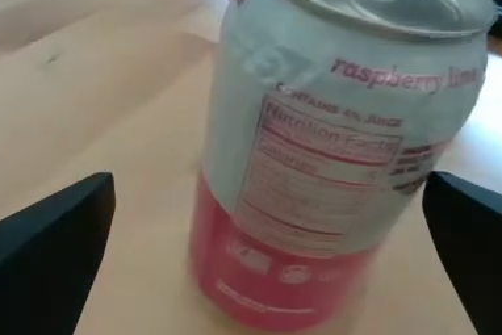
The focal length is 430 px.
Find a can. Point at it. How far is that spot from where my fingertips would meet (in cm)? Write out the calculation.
Where the fingertips would meet: pixel (262, 191), depth ~ 11.0 cm
Can: pixel (348, 72), depth ~ 8.5 cm
Forward = object depth - fingertip depth = 8.5 - 11.0 = -2.5 cm
Right of the fingertips ~ 1.5 cm
Down from the fingertips ~ -2.8 cm
Total distance = sqrt(forward**2 + right**2 + down**2) = sqrt((-2.5)**2 + 1.5**2 + (-2.8)**2) = 4.0 cm
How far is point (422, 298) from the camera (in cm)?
17.3
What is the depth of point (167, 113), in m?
0.240
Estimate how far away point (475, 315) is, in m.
0.086
